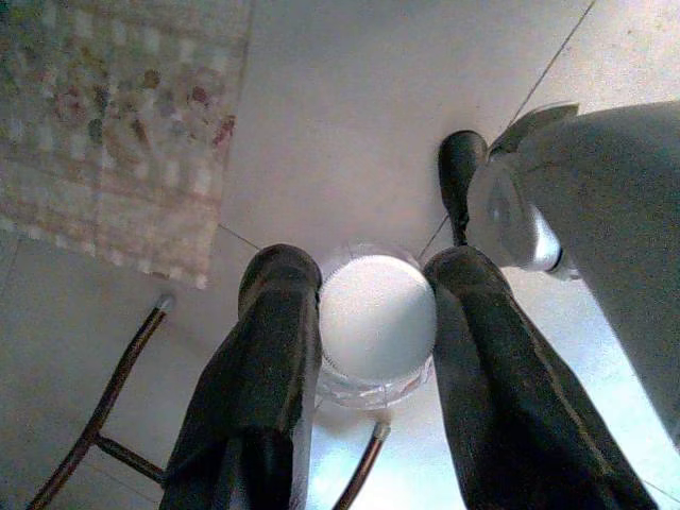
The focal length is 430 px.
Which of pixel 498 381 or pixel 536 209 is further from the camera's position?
pixel 536 209

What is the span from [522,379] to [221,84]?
60.7cm

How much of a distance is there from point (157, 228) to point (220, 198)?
12.1 cm

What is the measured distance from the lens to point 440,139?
563mm

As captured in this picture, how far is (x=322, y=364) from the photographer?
0.09 metres

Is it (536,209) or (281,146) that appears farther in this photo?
(281,146)

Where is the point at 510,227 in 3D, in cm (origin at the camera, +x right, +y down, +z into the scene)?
(10.2, -1.6, 26.6)

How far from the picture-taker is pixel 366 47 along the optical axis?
21.28 inches

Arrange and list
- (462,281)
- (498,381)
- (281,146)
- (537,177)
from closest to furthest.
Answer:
(498,381) → (462,281) → (537,177) → (281,146)

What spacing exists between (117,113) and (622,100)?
674 mm

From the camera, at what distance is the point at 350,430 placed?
70.5 centimetres

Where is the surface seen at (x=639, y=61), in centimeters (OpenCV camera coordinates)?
(34.4, -22.6, 50.1)

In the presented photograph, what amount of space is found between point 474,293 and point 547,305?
60.0 cm

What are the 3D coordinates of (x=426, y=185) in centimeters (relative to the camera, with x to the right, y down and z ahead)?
(10.9, -9.2, 58.2)

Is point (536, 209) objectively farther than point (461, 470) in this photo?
Yes

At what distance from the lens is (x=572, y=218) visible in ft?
0.59

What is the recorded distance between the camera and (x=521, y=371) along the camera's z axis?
6.1cm

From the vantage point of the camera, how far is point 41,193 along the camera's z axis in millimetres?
673

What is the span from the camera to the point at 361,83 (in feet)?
1.82

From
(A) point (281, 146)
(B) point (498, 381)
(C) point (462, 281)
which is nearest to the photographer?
(B) point (498, 381)

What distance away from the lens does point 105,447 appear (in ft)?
2.12

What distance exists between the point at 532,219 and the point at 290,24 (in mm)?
444

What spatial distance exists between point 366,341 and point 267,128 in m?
0.55
